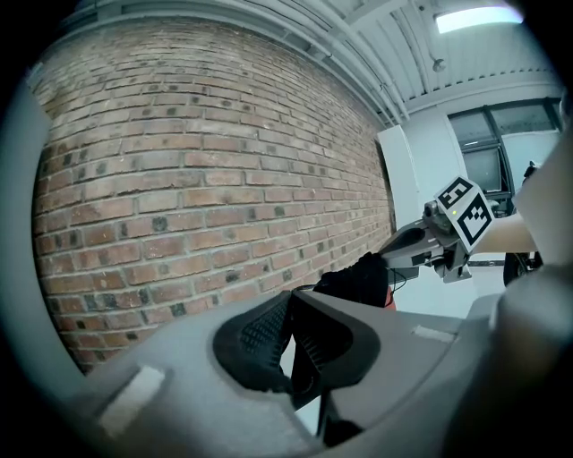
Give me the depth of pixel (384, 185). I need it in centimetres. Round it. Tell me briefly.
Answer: From where the picture was taken, pixel (384, 185) is about 119 cm away.
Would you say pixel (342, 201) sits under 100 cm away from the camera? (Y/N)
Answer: Y
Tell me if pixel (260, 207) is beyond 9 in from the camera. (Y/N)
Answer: Y
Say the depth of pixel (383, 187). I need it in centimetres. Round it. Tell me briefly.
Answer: In this image, the depth of pixel (383, 187) is roughly 117 cm.
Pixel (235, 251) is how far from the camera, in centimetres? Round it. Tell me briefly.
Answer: Pixel (235, 251) is at a depth of 38 cm.
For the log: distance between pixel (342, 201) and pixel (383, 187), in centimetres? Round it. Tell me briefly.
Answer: The distance from pixel (342, 201) to pixel (383, 187) is 86 cm.
